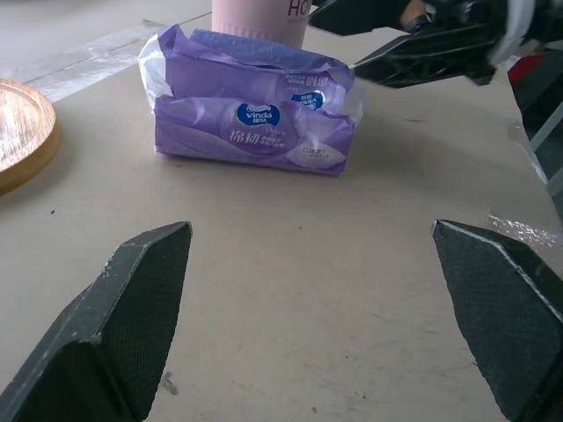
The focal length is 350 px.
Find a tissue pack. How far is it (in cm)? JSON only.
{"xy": [233, 98], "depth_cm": 20.4}
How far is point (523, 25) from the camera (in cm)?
21.0
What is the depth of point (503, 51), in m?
0.215
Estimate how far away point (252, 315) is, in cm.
14.7
